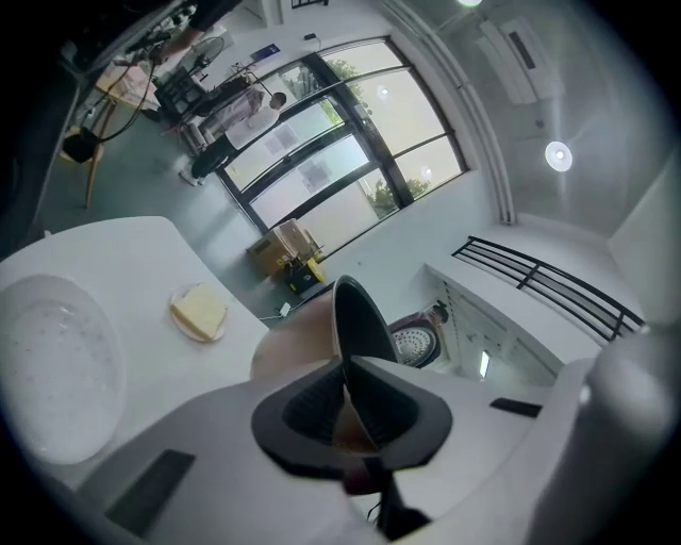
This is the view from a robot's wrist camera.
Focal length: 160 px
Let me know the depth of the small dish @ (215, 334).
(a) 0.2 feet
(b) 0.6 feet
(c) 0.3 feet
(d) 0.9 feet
(d) 0.9 feet

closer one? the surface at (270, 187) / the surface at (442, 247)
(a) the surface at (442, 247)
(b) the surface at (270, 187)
(b) the surface at (270, 187)

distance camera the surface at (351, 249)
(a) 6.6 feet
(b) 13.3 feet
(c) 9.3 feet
(c) 9.3 feet

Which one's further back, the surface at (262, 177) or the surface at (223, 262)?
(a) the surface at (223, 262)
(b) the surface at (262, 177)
(b) the surface at (262, 177)

